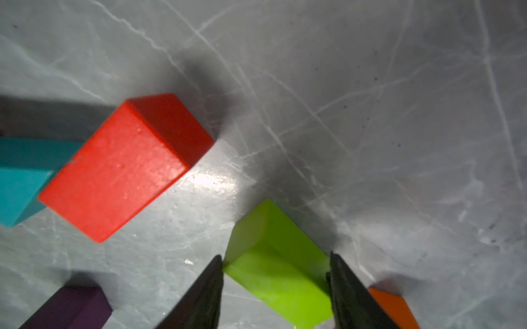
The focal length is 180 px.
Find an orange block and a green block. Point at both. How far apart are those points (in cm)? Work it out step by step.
Orange block: at (392, 303), depth ≈ 13.0 cm
Green block: at (275, 262), depth ≈ 8.4 cm
Gap across the image ≈ 9.8 cm
Depth gap = 13.0 − 8.4 = 4.6 cm
Straight-line distance = √(gap across the image² + depth gap²) = √(9.8² + 4.6²) = 10.8 cm
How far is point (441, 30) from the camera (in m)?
0.078
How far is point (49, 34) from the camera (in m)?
0.080
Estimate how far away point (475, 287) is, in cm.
13.3
